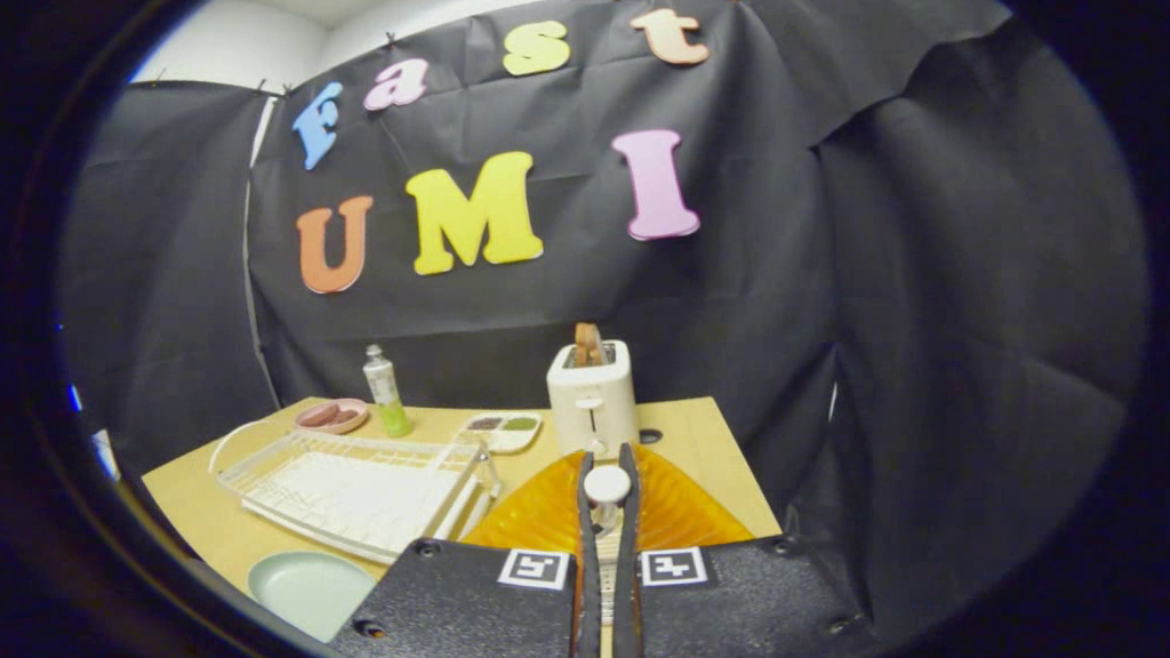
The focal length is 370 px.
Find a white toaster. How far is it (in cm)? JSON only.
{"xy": [591, 390], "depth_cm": 49.2}
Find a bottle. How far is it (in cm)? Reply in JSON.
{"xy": [377, 367], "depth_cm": 59.4}
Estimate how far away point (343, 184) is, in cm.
79.5
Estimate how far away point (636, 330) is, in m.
0.847
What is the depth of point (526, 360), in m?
0.848
